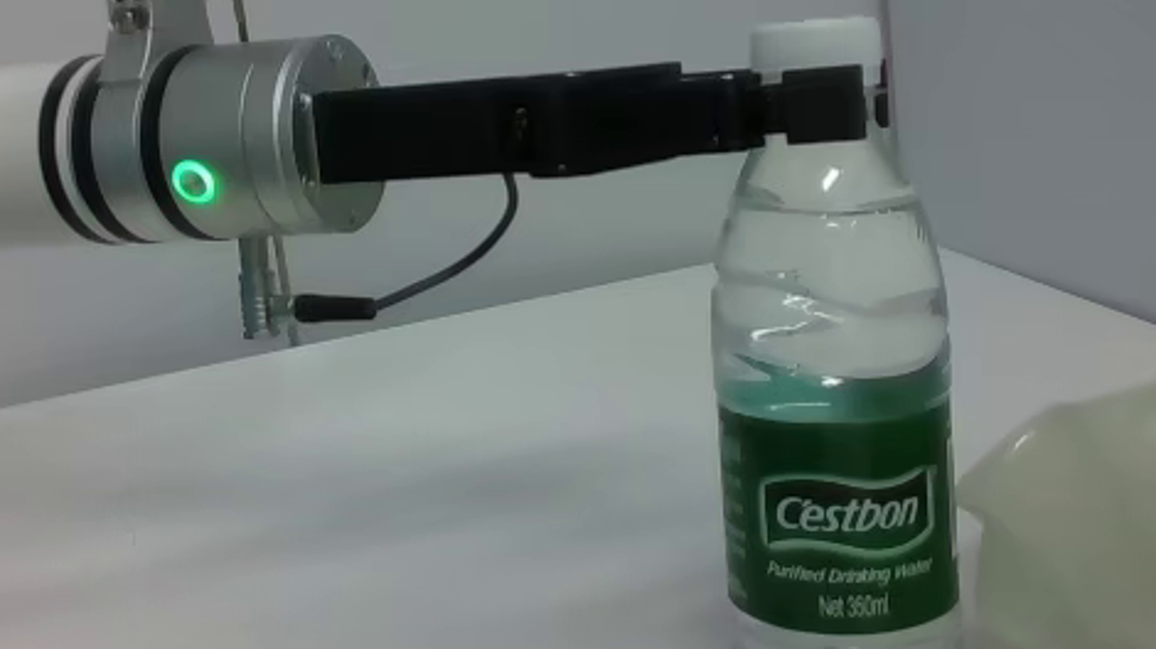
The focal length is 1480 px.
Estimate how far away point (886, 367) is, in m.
0.34
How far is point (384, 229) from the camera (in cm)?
81.0
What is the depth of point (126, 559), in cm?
51.0
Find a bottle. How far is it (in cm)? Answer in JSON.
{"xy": [830, 303], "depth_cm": 34.2}
